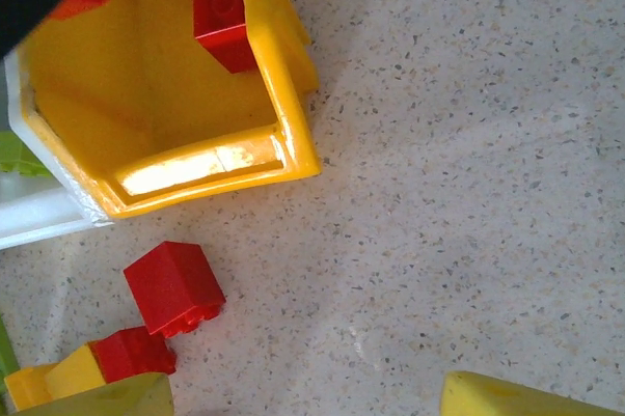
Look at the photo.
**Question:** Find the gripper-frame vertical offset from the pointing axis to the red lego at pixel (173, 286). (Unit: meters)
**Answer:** down 0.038 m

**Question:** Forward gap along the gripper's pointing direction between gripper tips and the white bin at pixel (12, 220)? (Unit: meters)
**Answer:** 0.149 m

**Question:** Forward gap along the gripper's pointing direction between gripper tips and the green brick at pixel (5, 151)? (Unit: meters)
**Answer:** 0.179 m

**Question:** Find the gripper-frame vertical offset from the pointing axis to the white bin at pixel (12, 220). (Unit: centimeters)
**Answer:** down 2.1 cm

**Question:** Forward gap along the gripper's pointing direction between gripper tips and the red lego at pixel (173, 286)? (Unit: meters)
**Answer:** 0.105 m

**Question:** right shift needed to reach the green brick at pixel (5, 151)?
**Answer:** no

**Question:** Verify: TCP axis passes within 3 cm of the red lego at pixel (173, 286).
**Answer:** no

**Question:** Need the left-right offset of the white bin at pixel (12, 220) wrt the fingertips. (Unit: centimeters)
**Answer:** left 17.1 cm

